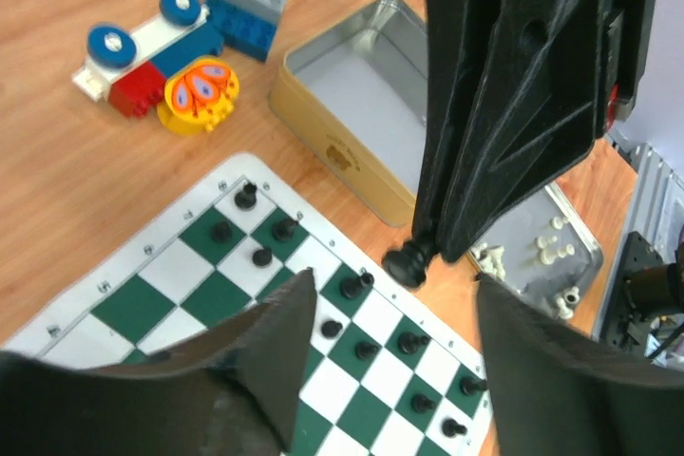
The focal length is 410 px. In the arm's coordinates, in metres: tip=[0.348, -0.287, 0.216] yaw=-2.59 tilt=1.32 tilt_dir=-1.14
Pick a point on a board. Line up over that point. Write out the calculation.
Board: at (178, 280)
Where the gripper would land: (395, 279)
Gap right in the image: about -0.084 m
Gap up in the image: about 0.040 m
Image right, in the arm's axes = (cos(yaw), sin(yaw)) = (cos(-2.59), sin(-2.59)) = (-0.852, -0.524)
Image up, in the arm's axes = (-sin(yaw), cos(yaw)) = (0.524, -0.852)
Move = gap right * image right + gap up * image up = -0.084 * (-0.852, -0.524) + 0.040 * (0.524, -0.852) = (0.093, 0.010) m
New position = tip + move = (0.348, -0.287) + (0.093, 0.010) = (0.441, -0.277) m
Distance to move = sqrt(0.093^2 + 0.010^2) = 0.094 m
Lined up before moving (within 0.02 m)? 0.094 >= 0.02, so no
